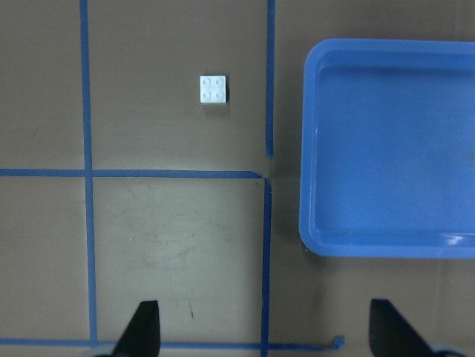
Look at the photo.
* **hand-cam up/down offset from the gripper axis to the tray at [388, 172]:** Up by 1.3 inches.
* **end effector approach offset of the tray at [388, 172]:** 12.1 inches.
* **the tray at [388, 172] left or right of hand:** Right.
